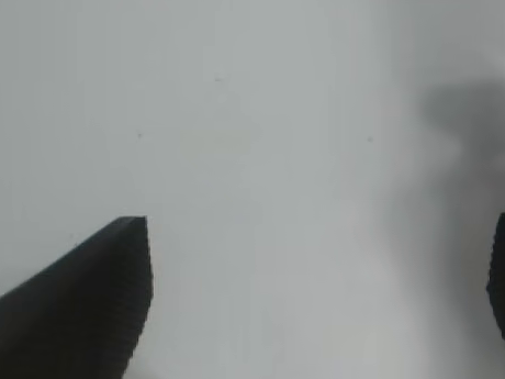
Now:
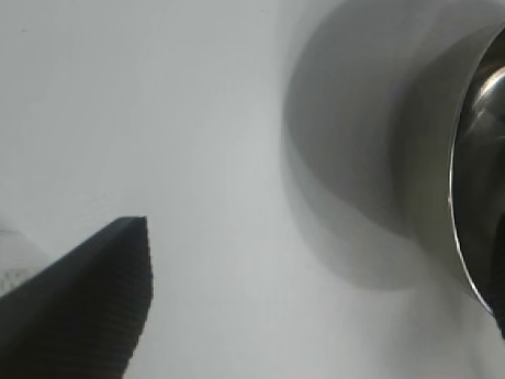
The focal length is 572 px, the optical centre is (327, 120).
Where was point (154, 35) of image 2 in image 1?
[293, 193]
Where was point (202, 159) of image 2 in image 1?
[342, 308]
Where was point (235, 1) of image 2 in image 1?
[361, 154]
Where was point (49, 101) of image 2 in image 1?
[209, 263]
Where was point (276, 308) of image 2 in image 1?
out of view
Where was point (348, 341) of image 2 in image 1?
out of view
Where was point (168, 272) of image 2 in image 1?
out of view
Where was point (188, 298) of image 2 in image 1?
out of view
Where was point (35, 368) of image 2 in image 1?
on the gripper
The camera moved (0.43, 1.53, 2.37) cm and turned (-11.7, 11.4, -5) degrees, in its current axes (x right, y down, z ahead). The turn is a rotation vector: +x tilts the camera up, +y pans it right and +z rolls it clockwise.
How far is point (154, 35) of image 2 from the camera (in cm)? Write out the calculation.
In image 1: (293, 193)
Lens distortion: small
Without the rotation = (293, 193) rotated by (11.7, -11.4, 5) degrees = (175, 67)
Parallax in y = 67 - 35 = 32 px
Pixels from centre = 67 - 120 = -53 px
Depth = (focal length × move down - pixels from centre × move ahead) / parallax = (572 × 1.53 - (-53) × 2.37) / 32 = (875.16 - (-125.61)) / 32 = 1000.77 / 32 = 31.3 cm
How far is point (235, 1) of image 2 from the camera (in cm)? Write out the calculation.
In image 1: (361, 154)
Lens distortion: small
Without the rotation = (361, 154) rotated by (11.7, -11.4, 5) degrees = (248, 34)
Parallax in y = 34 - 1 = 33 px
Pixels from centre = 34 - 120 = -86 px
Depth = (focal length × move down - pixels from centre × move ahead) / parallax = (572 × 1.53 - (-86) × 2.37) / 33 = (875.16 - (-203.82)) / 33 = 1078.98 / 33 = 32.7 cm
